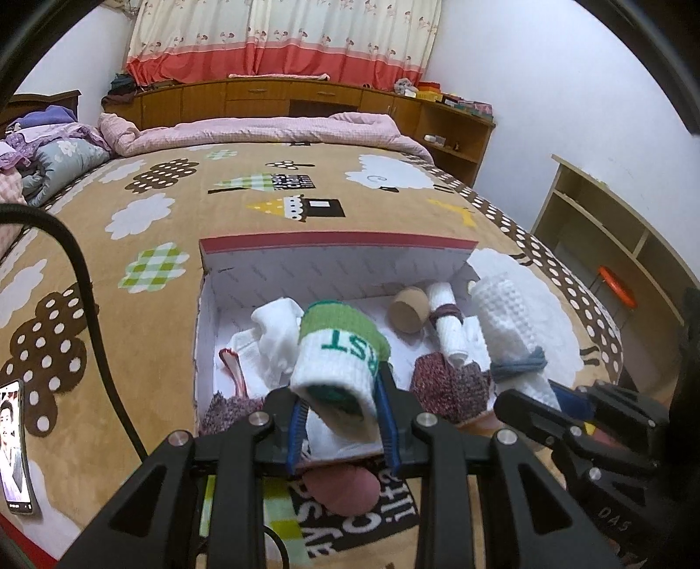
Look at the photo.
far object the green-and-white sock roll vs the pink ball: pink ball
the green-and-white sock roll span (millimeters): 54
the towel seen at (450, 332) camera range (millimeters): 228
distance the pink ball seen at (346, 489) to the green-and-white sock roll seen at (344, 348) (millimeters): 109
